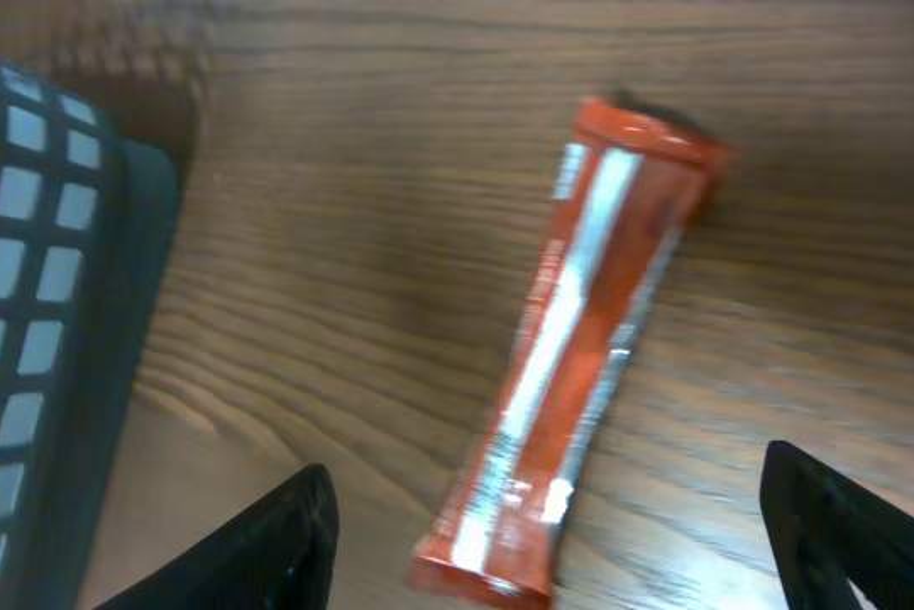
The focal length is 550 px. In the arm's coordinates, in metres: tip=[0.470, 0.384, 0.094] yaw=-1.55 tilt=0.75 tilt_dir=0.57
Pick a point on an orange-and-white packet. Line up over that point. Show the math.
Orange-and-white packet: pixel (645, 166)
Where the gripper would land: (660, 460)
Gap right in the image ≈ 0.004 m
Gap up in the image ≈ 0.092 m
Image right, in the arm's axes = (cos(yaw), sin(yaw)) = (cos(-1.55), sin(-1.55)) = (0.021, -1.000)
Image up, in the arm's axes = (-sin(yaw), cos(yaw)) = (1.000, 0.021)
Move = gap right * image right + gap up * image up = 0.004 * (0.021, -1.000) + 0.092 * (1.000, 0.021) = (0.092, -0.002) m
New position = tip + move = (0.470, 0.384) + (0.092, -0.002) = (0.562, 0.382) m
Distance to move = sqrt(0.092^2 + (-0.002)^2) = 0.092 m
Lined up to begin with (within 0.02 m)? 0.092 >= 0.02, so no
